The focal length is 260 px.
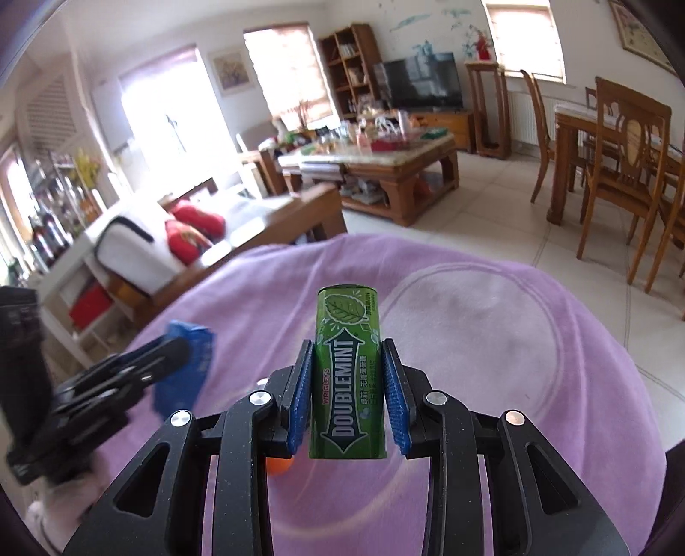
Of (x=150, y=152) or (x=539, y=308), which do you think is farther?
(x=150, y=152)

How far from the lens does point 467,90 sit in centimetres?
211.8

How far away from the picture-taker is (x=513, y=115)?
2051 mm

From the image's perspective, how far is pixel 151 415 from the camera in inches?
7.59

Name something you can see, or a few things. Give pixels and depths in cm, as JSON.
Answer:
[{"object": "green Doublemint can", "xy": [348, 376], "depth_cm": 10.6}]

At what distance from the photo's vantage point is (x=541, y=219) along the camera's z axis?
137.0 centimetres

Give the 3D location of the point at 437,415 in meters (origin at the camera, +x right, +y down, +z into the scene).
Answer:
(0.031, 0.042, 0.075)

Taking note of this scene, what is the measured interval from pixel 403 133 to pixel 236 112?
7.878 ft

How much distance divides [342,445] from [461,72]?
133.97 inches

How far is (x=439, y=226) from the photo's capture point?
61.61 inches

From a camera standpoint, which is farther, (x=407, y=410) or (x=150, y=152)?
(x=150, y=152)

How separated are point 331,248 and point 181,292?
25.97 inches

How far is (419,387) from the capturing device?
9.4 centimetres

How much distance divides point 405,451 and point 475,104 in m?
3.192

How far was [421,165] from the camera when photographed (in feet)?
4.967

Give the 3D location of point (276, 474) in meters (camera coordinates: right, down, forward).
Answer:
(-0.045, 0.125, 0.140)

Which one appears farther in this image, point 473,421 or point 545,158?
point 545,158

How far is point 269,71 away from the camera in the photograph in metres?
2.643
